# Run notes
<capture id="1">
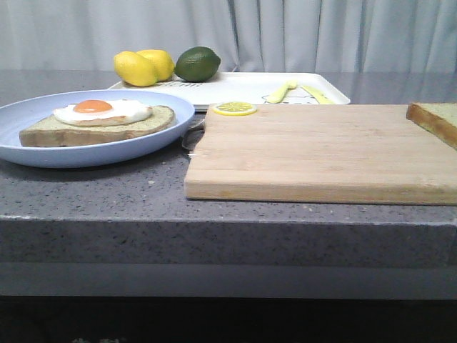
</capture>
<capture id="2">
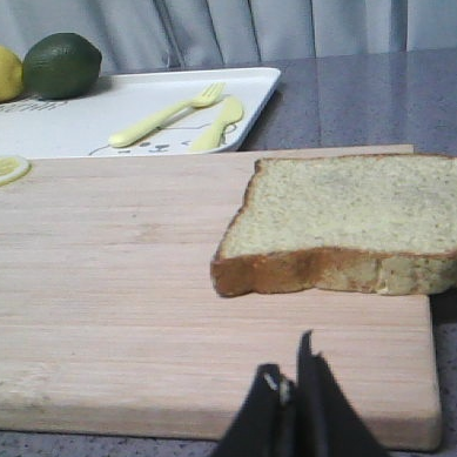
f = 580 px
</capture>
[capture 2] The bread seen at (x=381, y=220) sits 26 cm from the camera.
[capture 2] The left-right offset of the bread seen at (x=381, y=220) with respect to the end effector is 4 cm to the right.
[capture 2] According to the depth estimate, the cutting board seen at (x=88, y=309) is 25 cm from the camera.
